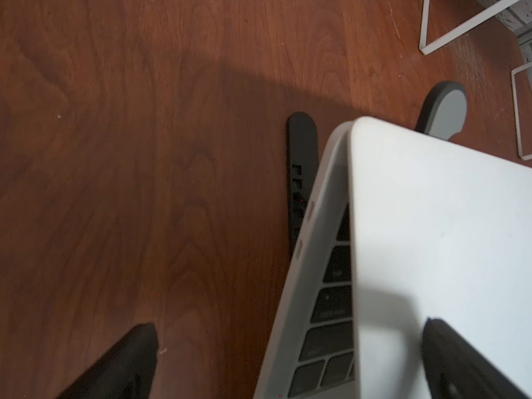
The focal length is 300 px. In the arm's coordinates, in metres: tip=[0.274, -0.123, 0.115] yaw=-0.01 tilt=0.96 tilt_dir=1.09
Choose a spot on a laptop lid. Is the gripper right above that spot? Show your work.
Laptop lid: pixel (470, 248)
Where the gripper would land: (194, 307)
Offset right in the image: about 0.075 m
Offset up in the image: about 0.026 m
Image right, in the arm's axes = (cos(yaw), sin(yaw)) = (cos(-0.01), sin(-0.01)) = (1.000, -0.010)
Image up, in the arm's axes = (-sin(yaw), cos(yaw)) = (0.010, 1.000)
Move = offset right * image right + offset up * image up = 0.075 * (1.000, -0.010) + 0.026 * (0.010, 1.000) = (0.075, 0.025) m
Goal = tip + move = (0.274, -0.123) + (0.075, 0.025) = (0.349, -0.098) m
Distance to move = sqrt(0.075^2 + 0.025^2) = 0.079 m
Lined up (within 0.02 m)? 0.079 >= 0.02, so no
